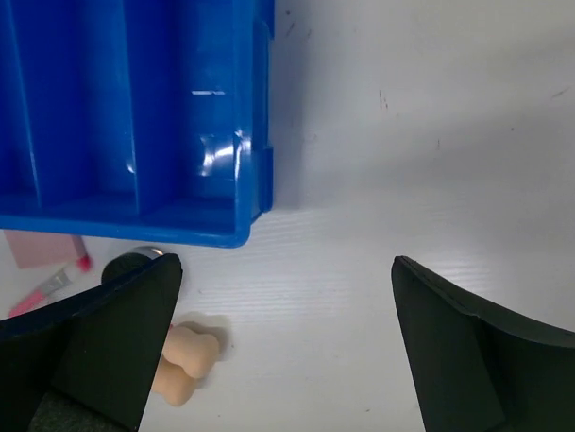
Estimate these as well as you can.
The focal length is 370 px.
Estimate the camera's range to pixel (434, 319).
About 4.0 in.
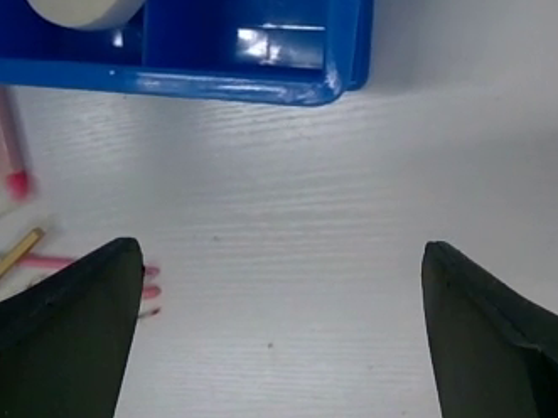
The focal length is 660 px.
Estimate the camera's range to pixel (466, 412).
About 4.3 in.
